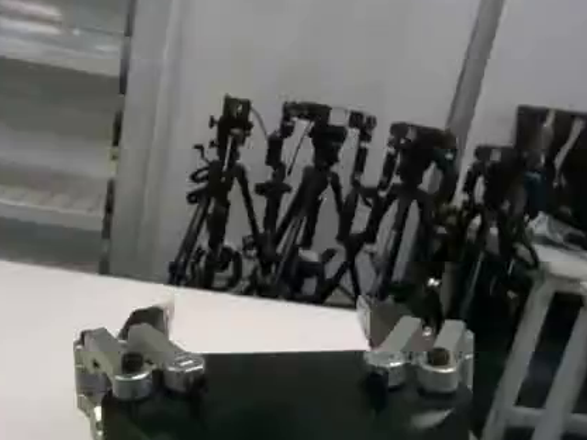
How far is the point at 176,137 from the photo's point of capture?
1.551 m

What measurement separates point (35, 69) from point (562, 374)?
1649 mm

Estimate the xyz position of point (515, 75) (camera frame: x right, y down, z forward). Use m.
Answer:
(0.796, -0.522, 1.725)

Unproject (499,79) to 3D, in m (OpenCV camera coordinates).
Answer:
(0.734, -0.506, 1.720)

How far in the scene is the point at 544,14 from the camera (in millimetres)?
1677

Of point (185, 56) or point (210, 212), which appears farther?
point (185, 56)

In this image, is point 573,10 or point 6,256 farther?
point 573,10

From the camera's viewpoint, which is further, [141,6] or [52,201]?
[52,201]

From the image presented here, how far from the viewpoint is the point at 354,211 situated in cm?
141.3

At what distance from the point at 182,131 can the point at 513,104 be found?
3.937 feet

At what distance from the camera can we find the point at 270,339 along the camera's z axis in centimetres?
58.1

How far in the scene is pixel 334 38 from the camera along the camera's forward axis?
158.7cm

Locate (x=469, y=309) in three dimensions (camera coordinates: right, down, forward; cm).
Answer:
(49.2, 25.3, 135.3)

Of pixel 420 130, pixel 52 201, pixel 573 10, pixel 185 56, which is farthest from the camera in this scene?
pixel 573 10

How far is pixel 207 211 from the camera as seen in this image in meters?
1.203

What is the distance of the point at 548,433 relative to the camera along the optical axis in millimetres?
1211

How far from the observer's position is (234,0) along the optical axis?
1.497 meters

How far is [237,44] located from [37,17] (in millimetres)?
608

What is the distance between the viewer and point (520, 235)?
1.273 meters

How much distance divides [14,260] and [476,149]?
149.0 cm

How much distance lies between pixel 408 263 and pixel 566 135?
653mm

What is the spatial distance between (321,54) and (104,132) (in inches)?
30.14

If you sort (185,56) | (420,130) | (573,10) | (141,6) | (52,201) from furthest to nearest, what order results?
(573,10) > (185,56) > (420,130) > (52,201) > (141,6)
